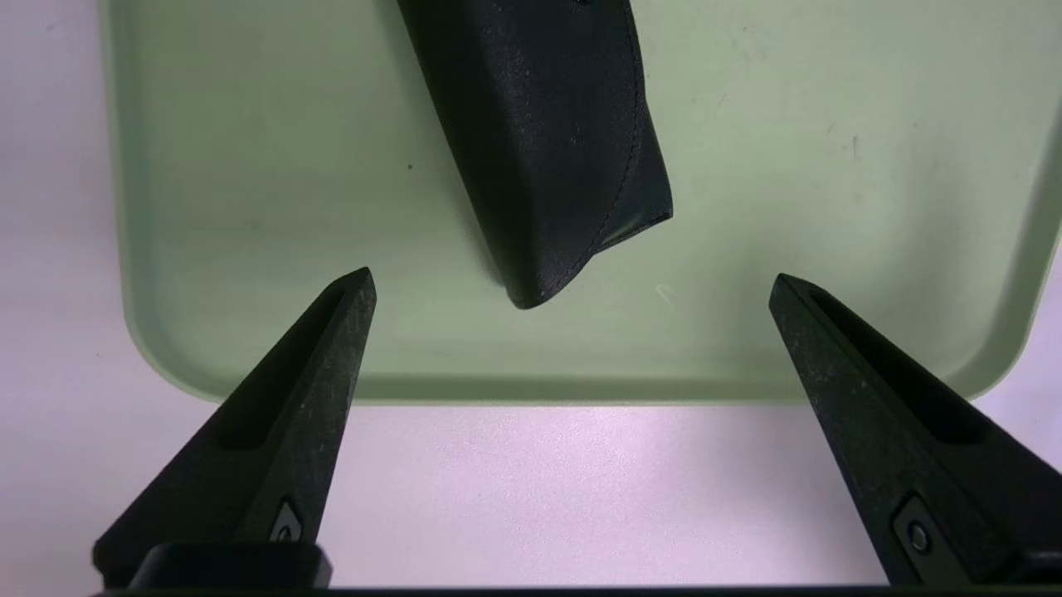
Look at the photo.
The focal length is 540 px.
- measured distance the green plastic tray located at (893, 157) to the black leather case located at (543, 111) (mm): 174
